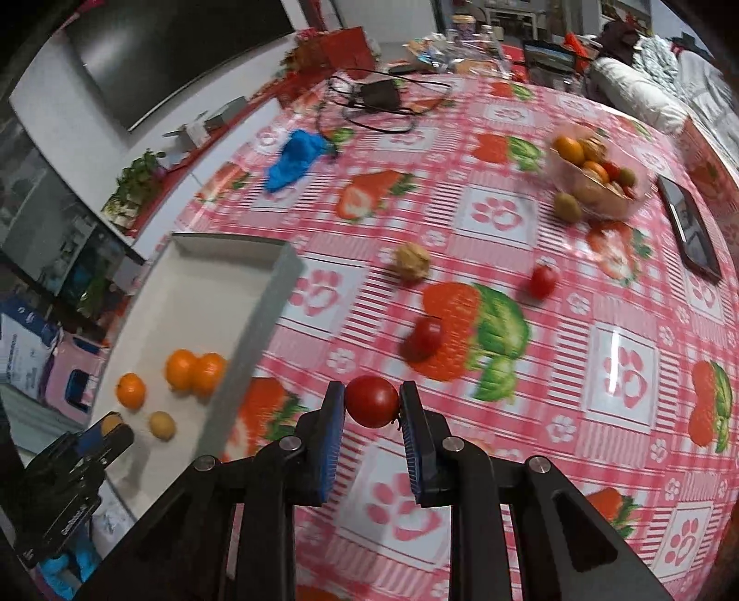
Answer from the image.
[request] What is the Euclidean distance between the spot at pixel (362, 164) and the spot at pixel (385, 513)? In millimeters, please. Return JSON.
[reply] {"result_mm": 342}
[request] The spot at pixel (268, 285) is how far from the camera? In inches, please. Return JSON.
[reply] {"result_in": 8.0}
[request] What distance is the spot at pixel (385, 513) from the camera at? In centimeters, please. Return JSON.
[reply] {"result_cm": 14.4}
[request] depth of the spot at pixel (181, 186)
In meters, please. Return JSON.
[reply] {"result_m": 1.227}
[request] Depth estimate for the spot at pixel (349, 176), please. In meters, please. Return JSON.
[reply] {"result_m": 0.299}
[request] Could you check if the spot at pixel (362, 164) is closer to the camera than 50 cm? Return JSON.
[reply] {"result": true}
